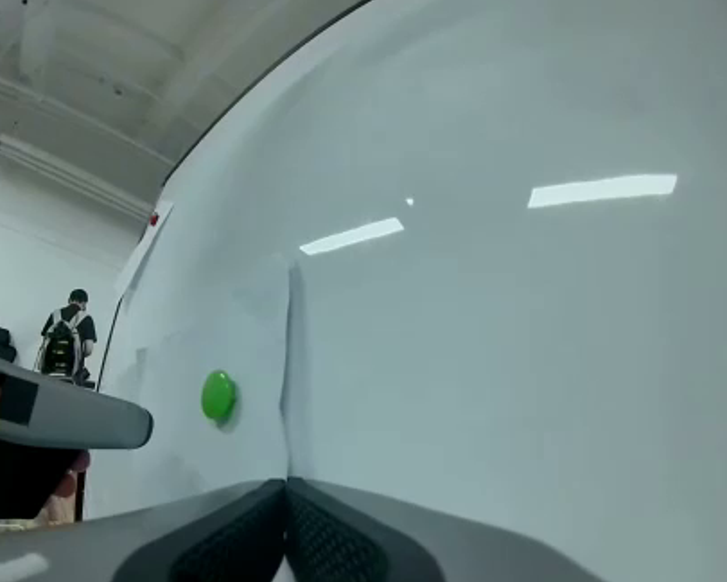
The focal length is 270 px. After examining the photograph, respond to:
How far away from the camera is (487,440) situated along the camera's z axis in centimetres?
7.3

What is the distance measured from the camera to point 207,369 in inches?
6.20

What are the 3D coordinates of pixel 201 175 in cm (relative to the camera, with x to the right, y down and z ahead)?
(-21.8, -17.6, 33.5)

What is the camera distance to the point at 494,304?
9.0 centimetres

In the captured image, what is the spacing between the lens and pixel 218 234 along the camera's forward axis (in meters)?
0.223

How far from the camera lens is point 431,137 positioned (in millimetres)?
132

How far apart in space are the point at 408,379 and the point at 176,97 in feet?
11.169

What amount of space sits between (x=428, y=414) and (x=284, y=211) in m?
0.149

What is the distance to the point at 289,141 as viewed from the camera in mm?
211

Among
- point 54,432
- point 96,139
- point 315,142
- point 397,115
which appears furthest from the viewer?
point 96,139

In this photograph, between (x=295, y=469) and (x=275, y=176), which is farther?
(x=275, y=176)

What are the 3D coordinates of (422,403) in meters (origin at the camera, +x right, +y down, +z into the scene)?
(0.021, 0.036, 0.087)

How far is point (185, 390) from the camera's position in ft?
0.537

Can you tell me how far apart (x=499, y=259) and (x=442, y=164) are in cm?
5.4

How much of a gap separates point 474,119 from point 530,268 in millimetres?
80

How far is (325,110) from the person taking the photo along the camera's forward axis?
7.83 inches

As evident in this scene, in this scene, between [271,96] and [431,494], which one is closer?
[431,494]
